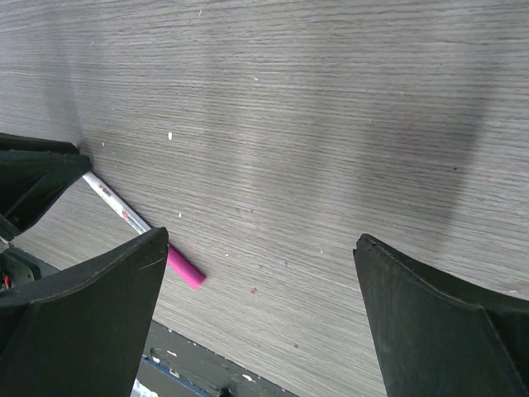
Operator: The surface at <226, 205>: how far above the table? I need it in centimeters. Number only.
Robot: 0.0
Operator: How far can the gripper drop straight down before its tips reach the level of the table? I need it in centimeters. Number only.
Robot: 5.7
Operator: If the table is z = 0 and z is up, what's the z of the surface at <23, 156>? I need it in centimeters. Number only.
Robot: 5.8
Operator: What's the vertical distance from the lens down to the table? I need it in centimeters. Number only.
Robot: 17.3
